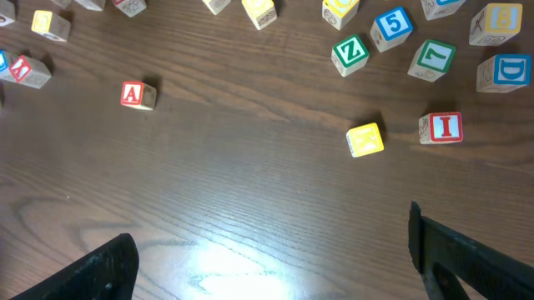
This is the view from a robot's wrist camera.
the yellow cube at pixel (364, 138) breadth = 0.032 m.
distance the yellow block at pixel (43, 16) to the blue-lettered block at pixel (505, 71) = 0.571 m.
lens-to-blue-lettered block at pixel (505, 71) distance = 0.264 m.
